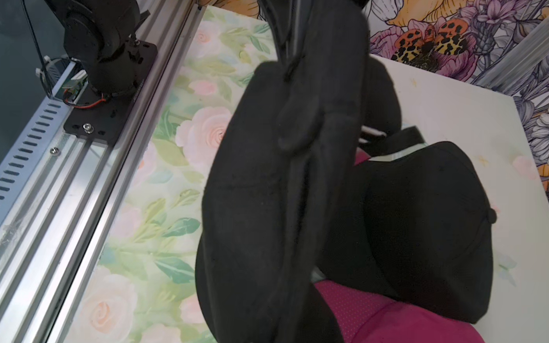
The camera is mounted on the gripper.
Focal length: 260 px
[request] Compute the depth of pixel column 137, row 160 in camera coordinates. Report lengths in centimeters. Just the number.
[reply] 37.4
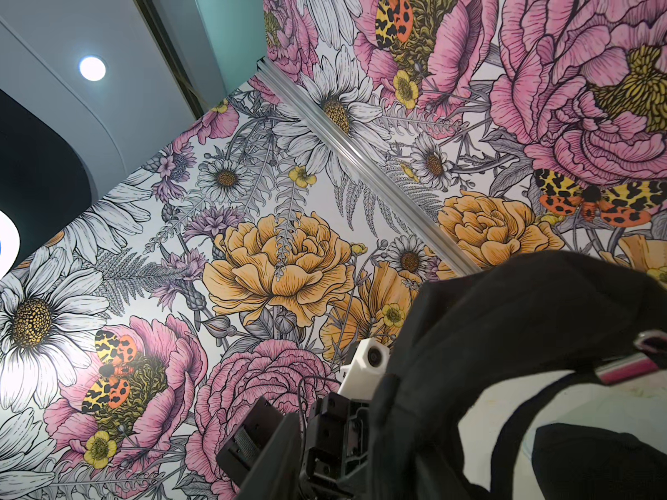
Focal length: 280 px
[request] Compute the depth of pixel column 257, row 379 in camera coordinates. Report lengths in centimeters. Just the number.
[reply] 61.2
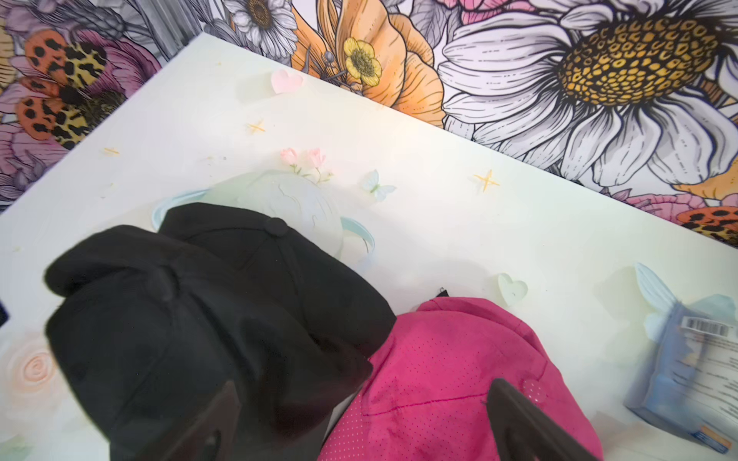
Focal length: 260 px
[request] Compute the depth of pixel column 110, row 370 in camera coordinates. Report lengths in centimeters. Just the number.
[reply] 12.3
